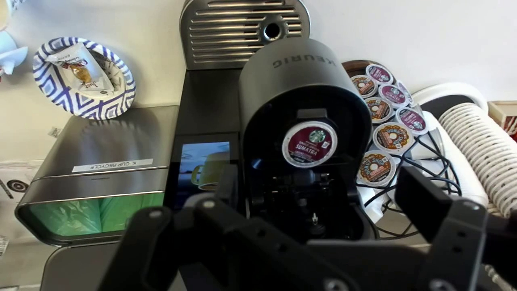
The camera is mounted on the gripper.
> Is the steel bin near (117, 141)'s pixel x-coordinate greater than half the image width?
no
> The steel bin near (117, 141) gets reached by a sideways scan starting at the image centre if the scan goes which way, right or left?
left
